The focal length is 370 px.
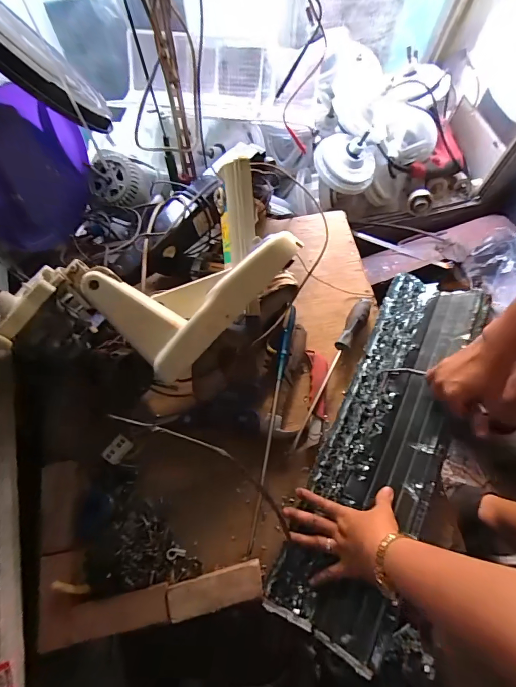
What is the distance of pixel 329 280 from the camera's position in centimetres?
72.0

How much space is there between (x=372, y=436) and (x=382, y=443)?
1.7cm

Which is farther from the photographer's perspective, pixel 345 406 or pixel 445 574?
pixel 345 406

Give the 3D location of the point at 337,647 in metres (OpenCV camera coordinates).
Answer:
(0.097, 0.373, 0.456)

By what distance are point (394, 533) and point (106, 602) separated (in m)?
0.37

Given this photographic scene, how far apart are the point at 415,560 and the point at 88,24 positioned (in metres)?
1.08

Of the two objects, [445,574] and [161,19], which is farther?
[161,19]

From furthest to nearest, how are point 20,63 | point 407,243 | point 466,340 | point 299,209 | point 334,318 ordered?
point 407,243
point 299,209
point 334,318
point 466,340
point 20,63

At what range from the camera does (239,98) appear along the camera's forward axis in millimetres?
774

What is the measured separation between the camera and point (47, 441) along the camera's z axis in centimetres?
57.0

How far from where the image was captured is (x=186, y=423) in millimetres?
589

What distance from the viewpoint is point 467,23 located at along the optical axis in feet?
3.45

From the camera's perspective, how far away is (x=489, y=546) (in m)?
0.85

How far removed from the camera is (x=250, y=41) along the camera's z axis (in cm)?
72.0

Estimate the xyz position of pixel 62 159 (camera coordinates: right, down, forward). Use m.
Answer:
(-0.371, -0.350, 0.708)

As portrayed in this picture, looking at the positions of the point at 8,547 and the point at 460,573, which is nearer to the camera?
the point at 460,573

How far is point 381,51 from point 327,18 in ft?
0.61

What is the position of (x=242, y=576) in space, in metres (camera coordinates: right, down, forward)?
(-0.020, 0.310, 0.494)

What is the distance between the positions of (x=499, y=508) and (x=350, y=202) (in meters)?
0.73

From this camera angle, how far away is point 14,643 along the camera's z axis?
412 millimetres

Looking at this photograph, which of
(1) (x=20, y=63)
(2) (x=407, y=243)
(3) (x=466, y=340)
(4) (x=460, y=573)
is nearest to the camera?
(4) (x=460, y=573)

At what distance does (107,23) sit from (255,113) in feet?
1.19

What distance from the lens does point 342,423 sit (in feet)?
1.92
